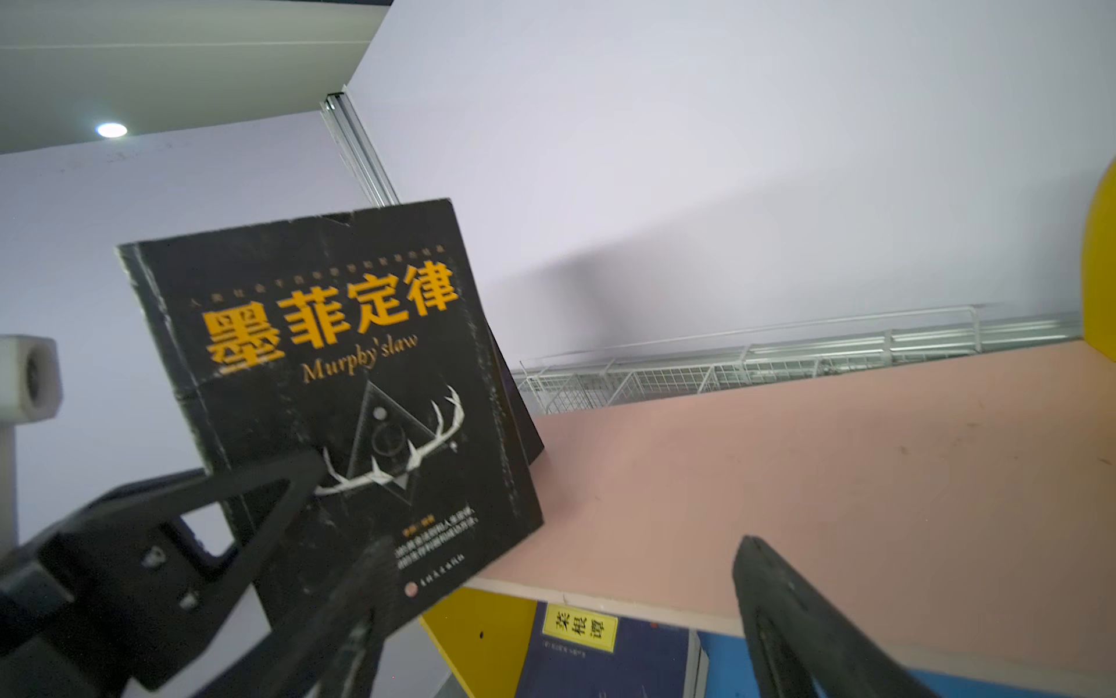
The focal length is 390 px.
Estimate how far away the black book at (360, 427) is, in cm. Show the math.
True size ≈ 20.9 cm
Edge pixels: (282, 221), (428, 606)
Size in the image = √((428 − 282)² + (606 − 221)²) = 412 px
Depth = focal length × true size / size in the image = 390 × 20.9 / 412 = 19.8 cm
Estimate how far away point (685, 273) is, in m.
0.455
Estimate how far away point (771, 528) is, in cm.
22.0
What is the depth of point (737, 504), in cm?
24.4
